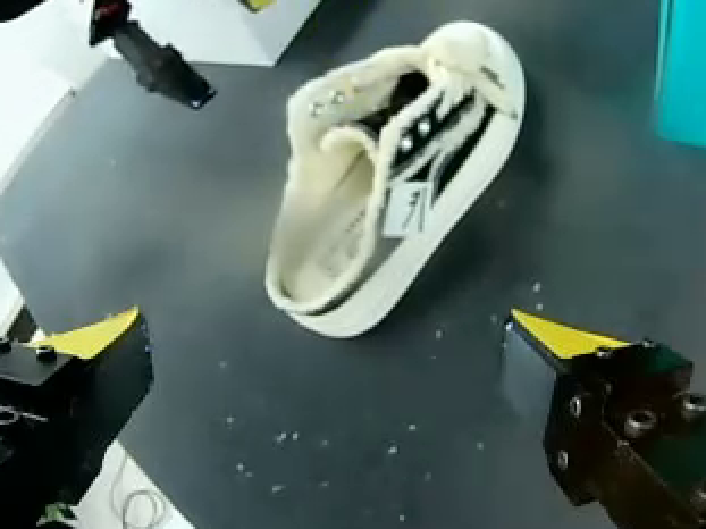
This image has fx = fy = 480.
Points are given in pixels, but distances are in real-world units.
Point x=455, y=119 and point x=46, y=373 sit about 26.6 centimeters from each other.
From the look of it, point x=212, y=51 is 50.5 centimeters from the camera.
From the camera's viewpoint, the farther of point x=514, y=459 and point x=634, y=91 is point x=634, y=91.
